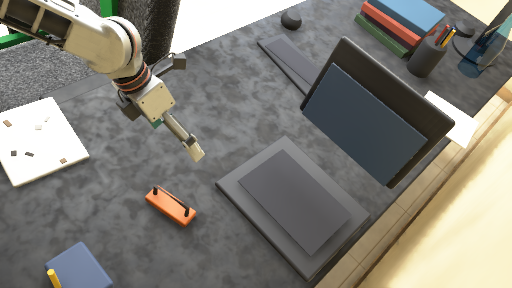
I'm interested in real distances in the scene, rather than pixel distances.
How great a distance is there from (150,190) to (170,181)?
5.9 cm

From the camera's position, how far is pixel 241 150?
121.7cm

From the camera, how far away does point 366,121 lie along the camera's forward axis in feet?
3.340

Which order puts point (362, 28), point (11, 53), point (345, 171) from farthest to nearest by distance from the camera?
point (362, 28), point (11, 53), point (345, 171)

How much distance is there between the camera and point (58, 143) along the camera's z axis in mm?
1074

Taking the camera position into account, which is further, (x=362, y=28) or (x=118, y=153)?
(x=362, y=28)

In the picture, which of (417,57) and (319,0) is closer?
(417,57)

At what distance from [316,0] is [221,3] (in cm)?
124.9

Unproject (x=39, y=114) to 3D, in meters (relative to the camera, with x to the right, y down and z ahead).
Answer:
(-0.598, -0.082, 1.114)

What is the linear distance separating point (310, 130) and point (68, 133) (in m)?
0.729

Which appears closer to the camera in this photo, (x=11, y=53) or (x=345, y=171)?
(x=345, y=171)

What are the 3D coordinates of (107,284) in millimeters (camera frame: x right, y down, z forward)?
(-318, 301, 864)

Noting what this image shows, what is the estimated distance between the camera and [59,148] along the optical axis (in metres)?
1.066

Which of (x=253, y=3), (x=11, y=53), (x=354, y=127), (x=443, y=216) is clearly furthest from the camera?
(x=253, y=3)

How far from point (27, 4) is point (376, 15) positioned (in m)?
1.428

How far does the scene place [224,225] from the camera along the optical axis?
1.058 metres

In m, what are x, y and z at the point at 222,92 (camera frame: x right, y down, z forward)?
(-0.112, -0.171, 1.342)

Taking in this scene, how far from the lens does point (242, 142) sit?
4.054 feet

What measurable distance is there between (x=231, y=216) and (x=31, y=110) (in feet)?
2.056

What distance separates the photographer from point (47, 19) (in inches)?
23.14

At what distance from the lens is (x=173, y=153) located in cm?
115.4

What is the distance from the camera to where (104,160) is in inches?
42.92

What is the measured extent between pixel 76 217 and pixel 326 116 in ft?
2.248
